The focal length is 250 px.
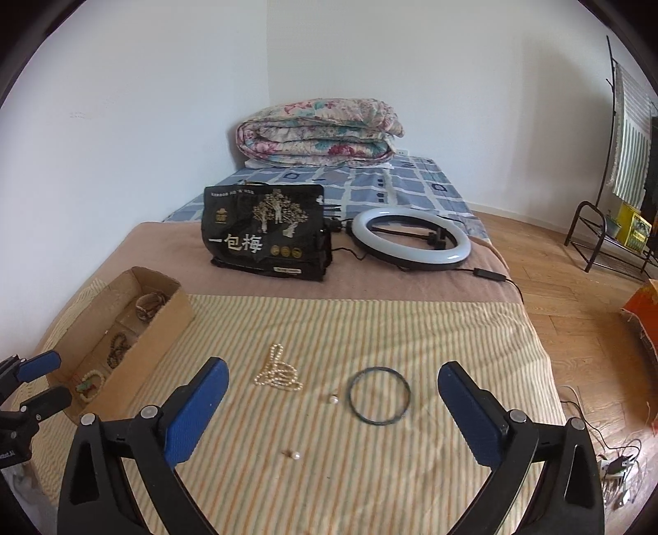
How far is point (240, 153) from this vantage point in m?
1.155

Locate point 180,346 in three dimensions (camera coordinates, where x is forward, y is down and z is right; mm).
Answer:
(312, 88, -214)

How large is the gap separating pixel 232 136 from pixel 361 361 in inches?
48.80

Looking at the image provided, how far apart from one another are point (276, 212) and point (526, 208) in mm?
2012

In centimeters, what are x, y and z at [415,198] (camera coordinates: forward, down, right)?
(77.6, -28.7, 28.2)

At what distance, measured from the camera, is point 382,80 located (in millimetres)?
1172

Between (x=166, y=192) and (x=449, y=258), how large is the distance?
35.73 inches

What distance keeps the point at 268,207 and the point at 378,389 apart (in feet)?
1.020

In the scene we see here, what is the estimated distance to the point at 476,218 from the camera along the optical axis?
2.168 feet

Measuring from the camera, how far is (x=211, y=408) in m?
0.085

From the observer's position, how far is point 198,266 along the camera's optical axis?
0.467 m

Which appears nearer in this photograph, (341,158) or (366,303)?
(366,303)

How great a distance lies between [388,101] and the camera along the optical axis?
1255 millimetres

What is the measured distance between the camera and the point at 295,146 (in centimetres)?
102.8

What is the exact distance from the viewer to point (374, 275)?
430mm

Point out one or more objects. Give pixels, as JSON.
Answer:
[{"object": "pale bead bracelet", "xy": [93, 385]}]

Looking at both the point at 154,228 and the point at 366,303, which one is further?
the point at 154,228

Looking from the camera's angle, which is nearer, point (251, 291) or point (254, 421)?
point (254, 421)
